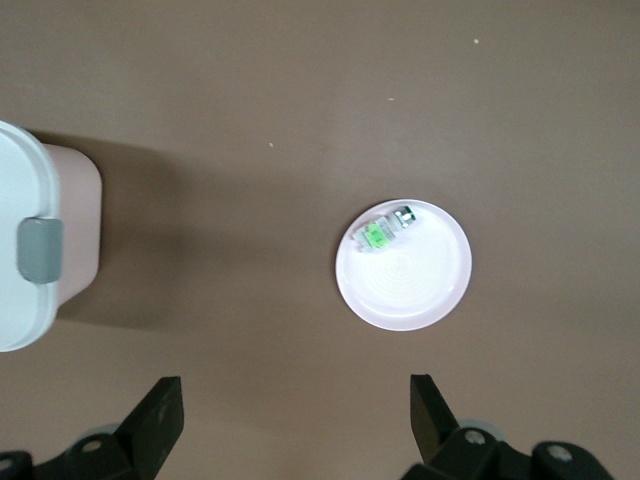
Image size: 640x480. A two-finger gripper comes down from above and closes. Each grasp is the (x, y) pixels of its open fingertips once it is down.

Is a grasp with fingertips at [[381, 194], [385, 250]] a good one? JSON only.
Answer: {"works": true}

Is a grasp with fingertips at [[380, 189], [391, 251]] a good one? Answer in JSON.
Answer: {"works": true}

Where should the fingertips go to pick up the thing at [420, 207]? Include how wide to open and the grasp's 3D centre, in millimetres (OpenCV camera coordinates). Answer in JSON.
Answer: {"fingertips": [[345, 311], [366, 294]], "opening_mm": 39, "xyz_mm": [48, 87, 549]}

